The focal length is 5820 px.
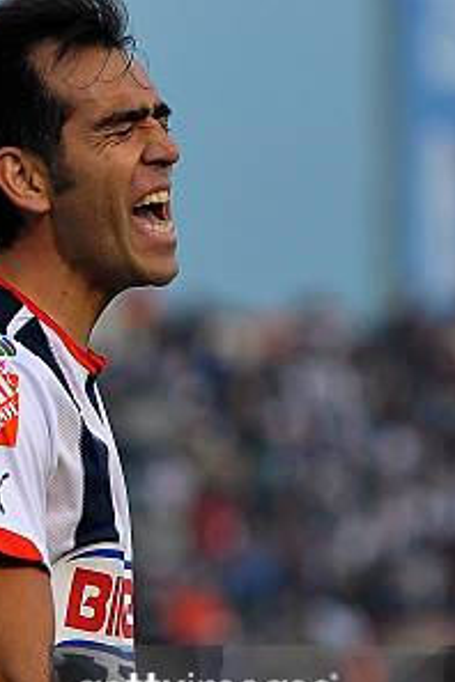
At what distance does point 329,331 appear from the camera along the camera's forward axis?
5319cm

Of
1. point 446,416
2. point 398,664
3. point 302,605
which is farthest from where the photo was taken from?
point 446,416

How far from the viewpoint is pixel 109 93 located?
6844mm

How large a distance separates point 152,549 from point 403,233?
3100 cm

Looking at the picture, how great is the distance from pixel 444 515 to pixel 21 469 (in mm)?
39257

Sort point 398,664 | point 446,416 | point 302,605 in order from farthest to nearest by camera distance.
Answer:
point 446,416, point 302,605, point 398,664

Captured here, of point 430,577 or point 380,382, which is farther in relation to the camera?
point 380,382

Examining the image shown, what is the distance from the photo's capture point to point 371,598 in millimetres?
41327

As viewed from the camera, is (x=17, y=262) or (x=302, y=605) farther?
(x=302, y=605)

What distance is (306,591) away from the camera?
4126 cm

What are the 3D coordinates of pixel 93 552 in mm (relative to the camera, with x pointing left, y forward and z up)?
(150, 6514, -237)

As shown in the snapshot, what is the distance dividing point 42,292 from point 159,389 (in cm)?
4222

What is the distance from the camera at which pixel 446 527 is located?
4478 cm

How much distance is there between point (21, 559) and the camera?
6.01m

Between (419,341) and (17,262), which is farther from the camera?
(419,341)

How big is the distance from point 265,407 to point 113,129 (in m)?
42.1

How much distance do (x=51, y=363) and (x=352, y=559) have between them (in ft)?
120

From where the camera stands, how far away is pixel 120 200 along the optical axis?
681cm

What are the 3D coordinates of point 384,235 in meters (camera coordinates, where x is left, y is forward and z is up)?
(-1.99, 73.58, 1.33)

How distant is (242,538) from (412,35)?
31853 millimetres

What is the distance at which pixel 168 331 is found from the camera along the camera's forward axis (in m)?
51.5

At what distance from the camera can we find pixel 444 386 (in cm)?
5094

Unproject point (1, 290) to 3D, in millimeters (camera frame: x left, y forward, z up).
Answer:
(262, 6735, 58)
